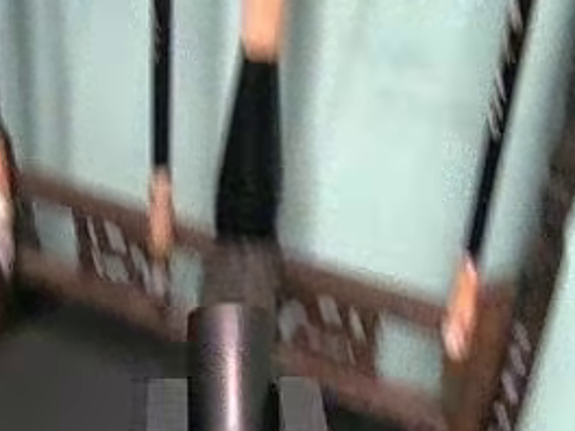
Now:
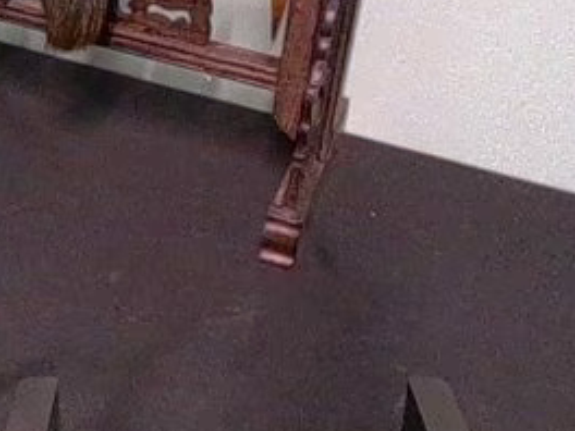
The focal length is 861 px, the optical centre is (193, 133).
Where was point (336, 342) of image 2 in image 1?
out of view
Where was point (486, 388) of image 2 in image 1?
out of view
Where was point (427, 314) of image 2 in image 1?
out of view
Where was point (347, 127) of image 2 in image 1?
out of view
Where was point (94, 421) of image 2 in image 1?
out of view
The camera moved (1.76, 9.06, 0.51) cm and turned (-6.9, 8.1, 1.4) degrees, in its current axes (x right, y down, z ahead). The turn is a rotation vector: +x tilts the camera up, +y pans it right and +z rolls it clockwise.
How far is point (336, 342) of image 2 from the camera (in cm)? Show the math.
In image 1: out of view, so can't triangulate
Depth by eye ~ 30.4 cm
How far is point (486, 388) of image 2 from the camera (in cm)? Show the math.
In image 1: out of view, so can't triangulate
Depth by eye ~ 29.1 cm
